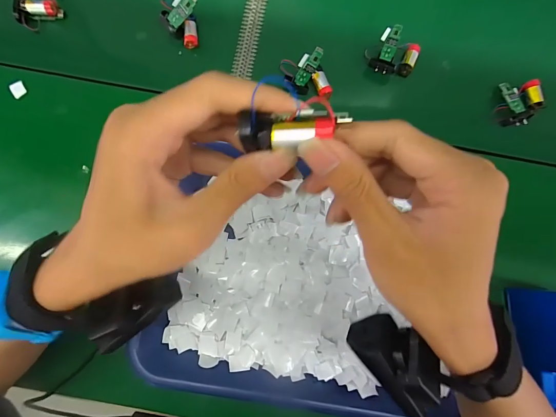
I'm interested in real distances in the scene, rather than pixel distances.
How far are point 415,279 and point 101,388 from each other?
314mm

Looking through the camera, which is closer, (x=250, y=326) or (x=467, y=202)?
(x=467, y=202)

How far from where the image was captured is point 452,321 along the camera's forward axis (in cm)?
15.3

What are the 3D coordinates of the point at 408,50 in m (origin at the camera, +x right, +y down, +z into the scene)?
(0.162, -0.196, 0.396)

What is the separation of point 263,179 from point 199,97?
4.6 cm

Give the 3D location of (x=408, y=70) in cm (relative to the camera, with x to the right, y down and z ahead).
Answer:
(15.9, -16.8, 39.1)

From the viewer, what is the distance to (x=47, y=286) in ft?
0.58

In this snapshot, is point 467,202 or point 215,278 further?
point 215,278

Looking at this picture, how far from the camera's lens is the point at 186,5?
366 mm

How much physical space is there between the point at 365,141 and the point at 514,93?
1.174 feet

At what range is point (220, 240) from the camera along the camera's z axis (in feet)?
1.15

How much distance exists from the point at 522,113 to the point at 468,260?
0.35m

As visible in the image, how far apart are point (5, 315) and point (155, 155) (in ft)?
0.46

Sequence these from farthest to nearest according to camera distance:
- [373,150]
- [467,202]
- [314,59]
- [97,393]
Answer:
[314,59] > [97,393] > [373,150] > [467,202]

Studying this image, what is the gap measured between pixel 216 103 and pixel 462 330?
0.16 metres

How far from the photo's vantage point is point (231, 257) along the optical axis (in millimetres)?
344

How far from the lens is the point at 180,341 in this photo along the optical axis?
32.5 cm

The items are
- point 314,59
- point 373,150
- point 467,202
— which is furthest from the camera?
point 314,59

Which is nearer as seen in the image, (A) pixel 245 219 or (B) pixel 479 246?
(B) pixel 479 246

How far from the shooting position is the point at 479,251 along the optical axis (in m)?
0.14

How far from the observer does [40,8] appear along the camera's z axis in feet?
1.27

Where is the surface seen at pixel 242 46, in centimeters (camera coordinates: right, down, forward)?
(-4.5, -20.2, 40.0)

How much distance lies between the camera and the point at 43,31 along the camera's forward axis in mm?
398
